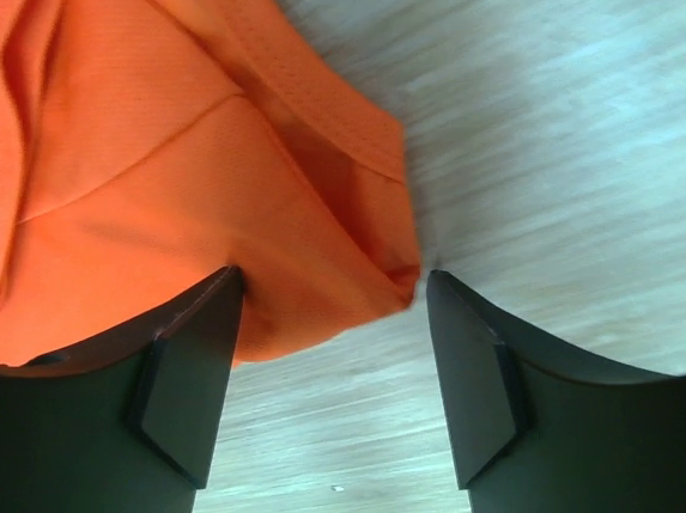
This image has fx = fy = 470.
(1) How far are the tips of the gripper jaws from the orange cloth at pixel <156, 136>?
Options: 3.2 centimeters | 6.9 centimeters | 0.7 centimeters | 1.5 centimeters
Solution: 6.9 centimeters
